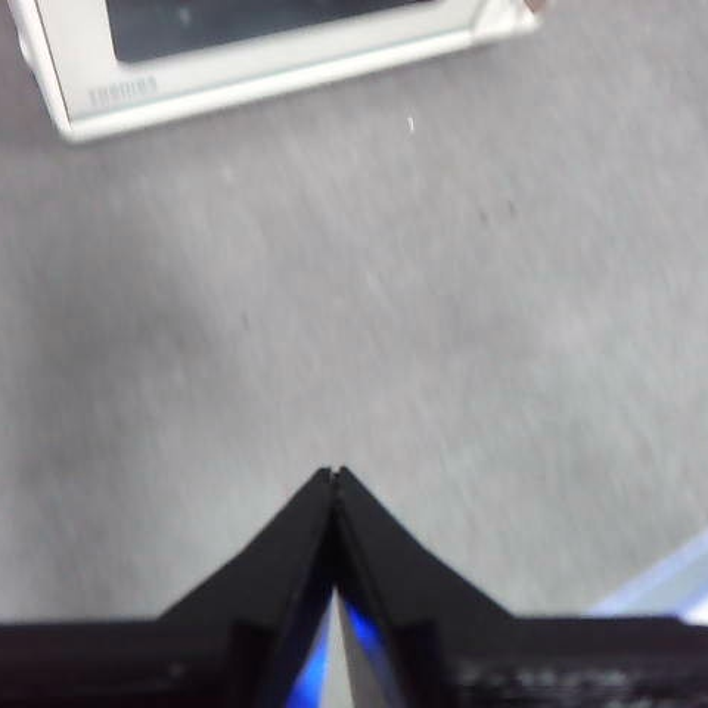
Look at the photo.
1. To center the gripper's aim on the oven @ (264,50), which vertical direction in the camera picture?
up
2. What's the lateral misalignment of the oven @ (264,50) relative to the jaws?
left by 44 millimeters
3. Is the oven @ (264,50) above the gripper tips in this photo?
yes
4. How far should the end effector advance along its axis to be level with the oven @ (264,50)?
approximately 358 millimeters
